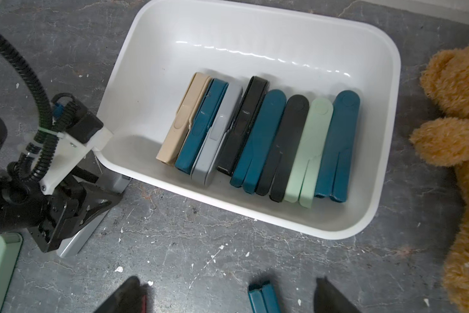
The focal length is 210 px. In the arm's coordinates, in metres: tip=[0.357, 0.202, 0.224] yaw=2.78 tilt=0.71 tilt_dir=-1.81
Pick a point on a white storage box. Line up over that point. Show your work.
White storage box: at (316, 56)
Spot straight below the gripper: (246, 243)
Error right in the picture ≈ 0.104 m
Error up in the picture ≈ 0.242 m
Picture right, in the arm's axes = (cos(yaw), sin(yaw)) = (cos(2.78), sin(2.78)) = (-0.935, 0.354)
Picture up, in the arm's axes = (-sin(yaw), cos(yaw)) = (-0.354, -0.935)
Move = error right × picture right + error up × picture up = 0.104 × (-0.935, 0.354) + 0.242 × (-0.354, -0.935) = (-0.183, -0.189) m
Goal = tip + move = (0.357, 0.202) + (-0.183, -0.189) = (0.174, 0.013) m
Length of the move = √((-0.183)² + (-0.189)²) = 0.263 m
Lined up before moving (within 0.02 m)? 0.263 ≥ 0.02, so no
